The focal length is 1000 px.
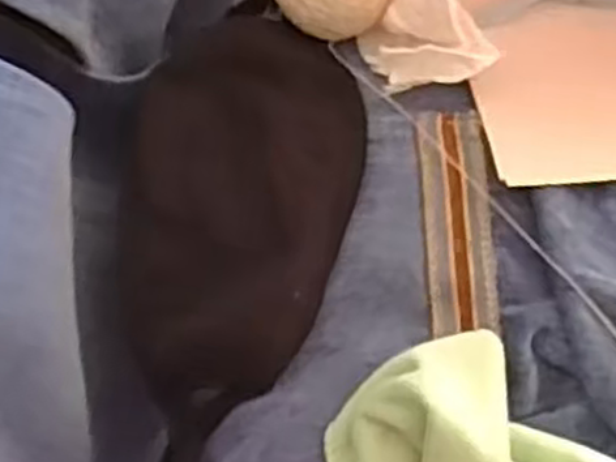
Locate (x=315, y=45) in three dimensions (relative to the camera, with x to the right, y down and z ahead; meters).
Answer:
(0.004, -0.089, 0.479)

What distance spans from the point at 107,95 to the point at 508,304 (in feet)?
0.737

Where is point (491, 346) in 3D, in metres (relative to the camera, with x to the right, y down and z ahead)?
(0.070, 0.044, 0.379)

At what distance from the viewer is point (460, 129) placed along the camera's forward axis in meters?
0.439

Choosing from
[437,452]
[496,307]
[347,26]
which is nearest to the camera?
[437,452]

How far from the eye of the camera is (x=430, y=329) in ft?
1.341

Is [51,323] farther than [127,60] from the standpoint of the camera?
No

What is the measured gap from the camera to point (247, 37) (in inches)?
18.32

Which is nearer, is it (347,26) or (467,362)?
(467,362)

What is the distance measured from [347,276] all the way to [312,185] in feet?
0.136

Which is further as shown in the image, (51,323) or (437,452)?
(51,323)

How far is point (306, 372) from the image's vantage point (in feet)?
1.348

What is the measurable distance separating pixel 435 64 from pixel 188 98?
0.110 m

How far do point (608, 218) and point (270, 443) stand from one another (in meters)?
0.168

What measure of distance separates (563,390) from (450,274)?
6.6 centimetres

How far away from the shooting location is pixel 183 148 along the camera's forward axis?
447mm

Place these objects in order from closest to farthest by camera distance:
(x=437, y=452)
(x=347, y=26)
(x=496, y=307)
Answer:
1. (x=437, y=452)
2. (x=496, y=307)
3. (x=347, y=26)

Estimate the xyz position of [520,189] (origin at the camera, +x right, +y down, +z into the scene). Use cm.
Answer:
(9.0, -1.7, 41.6)

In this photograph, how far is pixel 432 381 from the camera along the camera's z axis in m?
0.367

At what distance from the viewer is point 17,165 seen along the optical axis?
1.330ft

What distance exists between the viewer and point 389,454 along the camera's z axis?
381mm

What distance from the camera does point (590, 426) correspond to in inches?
15.11

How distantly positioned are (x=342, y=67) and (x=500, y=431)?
19.2 cm
